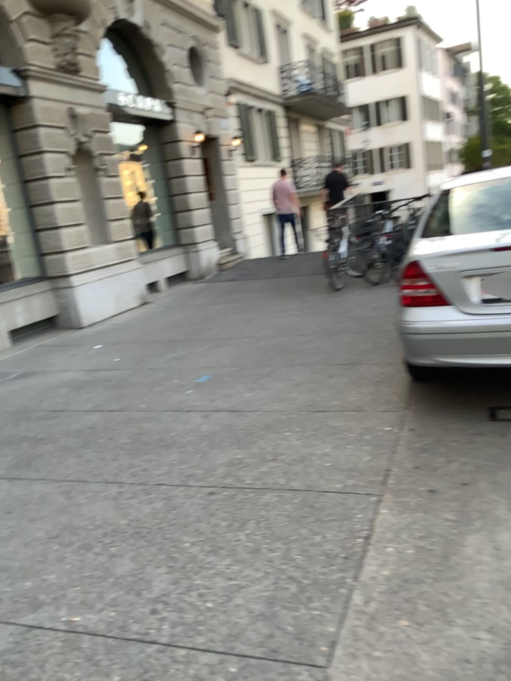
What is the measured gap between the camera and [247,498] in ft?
10.1

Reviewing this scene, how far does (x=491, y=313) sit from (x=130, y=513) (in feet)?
7.21

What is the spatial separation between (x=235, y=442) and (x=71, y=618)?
166 cm

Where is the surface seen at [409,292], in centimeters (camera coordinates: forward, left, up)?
(373, -92, 28)

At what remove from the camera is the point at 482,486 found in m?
2.91

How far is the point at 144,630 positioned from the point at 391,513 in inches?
46.0

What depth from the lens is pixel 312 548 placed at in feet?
8.37

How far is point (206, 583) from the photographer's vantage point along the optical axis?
2.41m

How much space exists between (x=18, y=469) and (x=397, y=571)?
2.48 m

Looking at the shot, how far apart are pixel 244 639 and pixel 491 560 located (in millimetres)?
984

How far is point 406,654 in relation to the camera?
193 centimetres

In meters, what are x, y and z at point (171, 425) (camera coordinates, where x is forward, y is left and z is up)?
(4.26, 0.57, -0.58)

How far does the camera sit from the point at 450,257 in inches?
138

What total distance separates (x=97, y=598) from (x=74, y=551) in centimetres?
41

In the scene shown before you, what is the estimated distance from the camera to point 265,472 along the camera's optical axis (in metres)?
3.34

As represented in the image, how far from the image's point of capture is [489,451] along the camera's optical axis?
3287 millimetres

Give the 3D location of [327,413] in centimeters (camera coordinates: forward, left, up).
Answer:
(414, -48, -48)

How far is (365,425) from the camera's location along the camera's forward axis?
3845 millimetres
